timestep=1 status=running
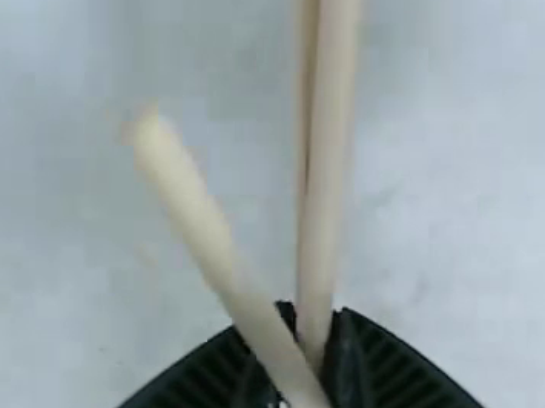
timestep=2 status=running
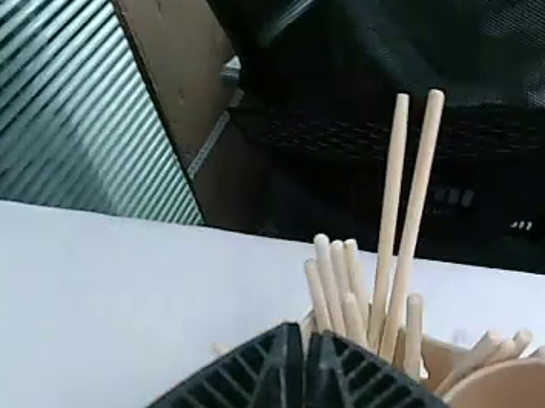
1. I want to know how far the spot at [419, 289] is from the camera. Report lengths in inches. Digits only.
18.6
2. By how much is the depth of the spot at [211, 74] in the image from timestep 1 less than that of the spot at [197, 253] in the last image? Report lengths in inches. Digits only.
14.9
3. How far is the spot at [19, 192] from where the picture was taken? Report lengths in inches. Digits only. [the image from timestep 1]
6.3
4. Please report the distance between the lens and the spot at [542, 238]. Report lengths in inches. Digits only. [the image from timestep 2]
31.7
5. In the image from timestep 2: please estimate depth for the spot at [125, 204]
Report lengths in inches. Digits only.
48.2
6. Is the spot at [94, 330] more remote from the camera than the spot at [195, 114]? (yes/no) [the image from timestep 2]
No
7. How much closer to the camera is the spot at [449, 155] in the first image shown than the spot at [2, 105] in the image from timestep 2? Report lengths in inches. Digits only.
32.2
